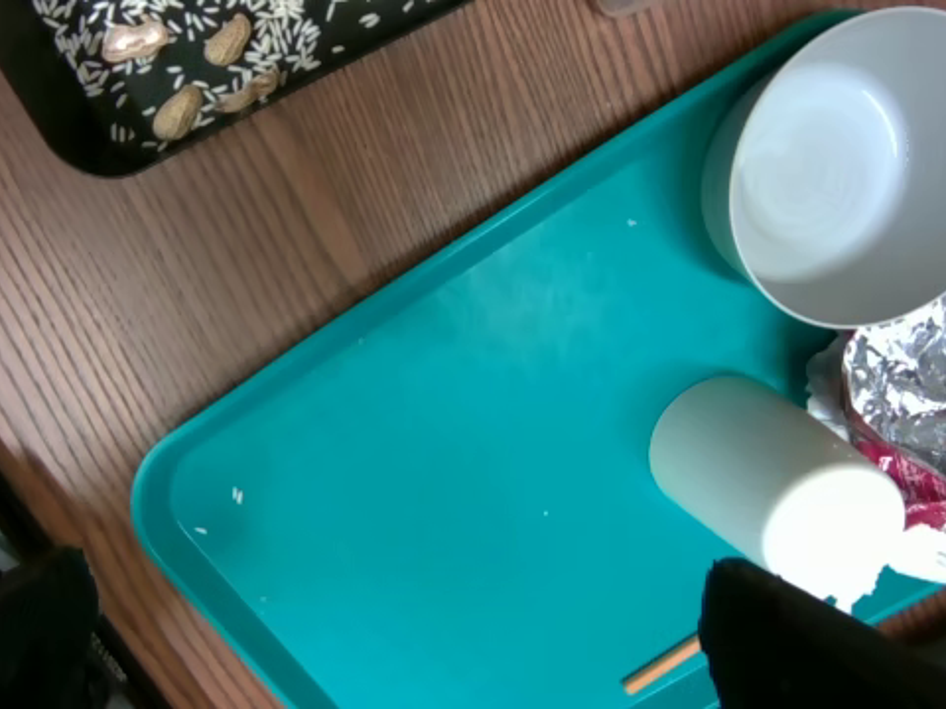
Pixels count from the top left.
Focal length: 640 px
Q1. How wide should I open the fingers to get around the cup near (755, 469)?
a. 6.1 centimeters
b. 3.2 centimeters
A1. a. 6.1 centimeters

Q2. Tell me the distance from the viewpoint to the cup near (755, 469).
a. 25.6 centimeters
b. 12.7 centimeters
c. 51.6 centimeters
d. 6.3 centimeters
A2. a. 25.6 centimeters

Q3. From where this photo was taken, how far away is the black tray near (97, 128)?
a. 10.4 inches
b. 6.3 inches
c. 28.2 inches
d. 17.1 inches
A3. a. 10.4 inches

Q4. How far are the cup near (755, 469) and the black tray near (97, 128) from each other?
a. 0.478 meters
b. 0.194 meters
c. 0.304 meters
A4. c. 0.304 meters

